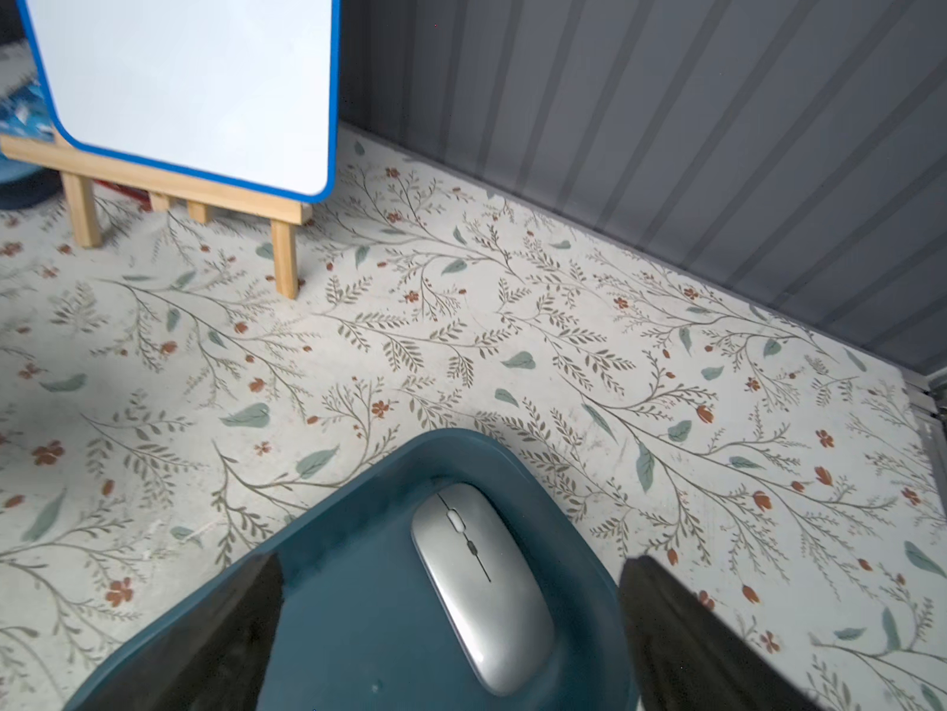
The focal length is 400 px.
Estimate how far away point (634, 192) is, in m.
0.464
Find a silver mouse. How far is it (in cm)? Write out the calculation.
Position in the image: (483, 585)
Endpoints: (444, 606), (528, 566)
Size in pixels = sqrt((528 - 444)**2 + (606 - 566)**2) = 93 px
Real size ~ 5.6 cm
Depth = focal length * real size / size in pixels = 400 * 5.6 / 93 = 24.1 cm
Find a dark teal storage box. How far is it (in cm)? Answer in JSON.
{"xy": [347, 614], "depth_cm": 23.7}
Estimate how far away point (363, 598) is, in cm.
24.3
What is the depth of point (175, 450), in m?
0.275
